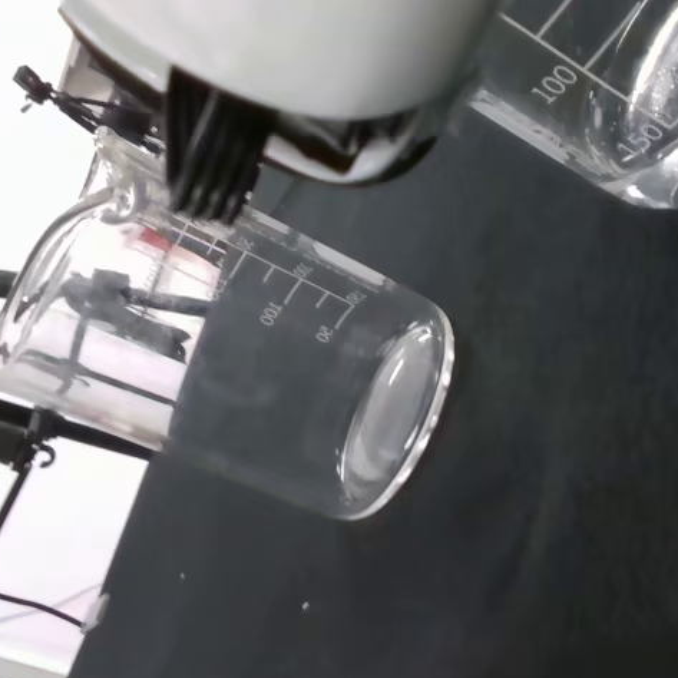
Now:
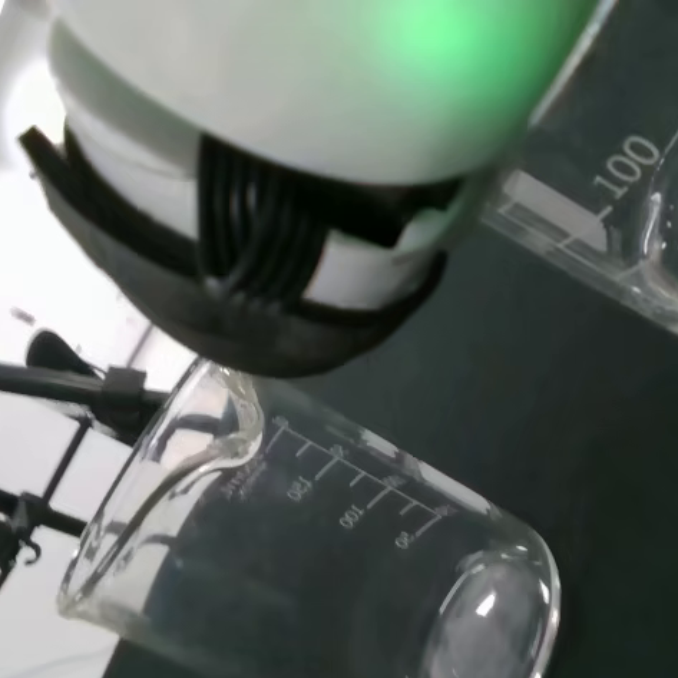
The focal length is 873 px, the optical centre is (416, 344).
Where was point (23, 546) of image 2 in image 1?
[37, 450]
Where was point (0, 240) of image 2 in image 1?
[4, 185]
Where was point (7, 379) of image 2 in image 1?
out of view
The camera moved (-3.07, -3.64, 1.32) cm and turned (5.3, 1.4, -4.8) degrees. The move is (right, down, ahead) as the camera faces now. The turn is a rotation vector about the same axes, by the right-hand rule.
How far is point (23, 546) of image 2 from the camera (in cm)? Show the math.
In image 1: (37, 450)
Lens distortion: small
Without the rotation = (37, 450) rotated by (-5.3, -1.4, 4.8) degrees = (-5, 501)
Disparity in y = 501 - 546 = -45 px
Pixels from centre = 501 - 344 = 157 px
Depth = (focal length * move down - pixels from centre * move ahead) / disparity = (873 * (-3.64) - 157 * 1.32) / (-45) = (-3177.72 - 207.24) / (-45) = -3384.96 / (-45) = 75.2 cm
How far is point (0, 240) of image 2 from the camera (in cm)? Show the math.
In image 1: (4, 185)
Lens distortion: small
Without the rotation = (4, 185) rotated by (-5.3, -1.4, 4.8) degrees = (-5, 231)
Disparity in y = 231 - 240 = -9 px, too small to triangulate
Depth by eye ≈ 449.6 cm
